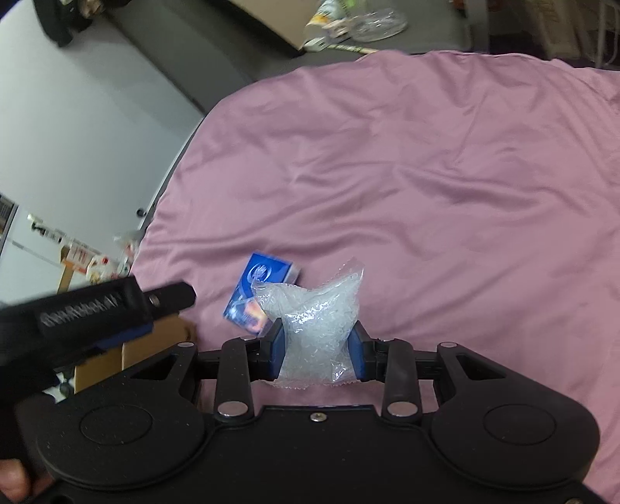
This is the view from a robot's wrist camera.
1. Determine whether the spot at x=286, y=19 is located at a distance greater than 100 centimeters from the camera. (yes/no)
No.
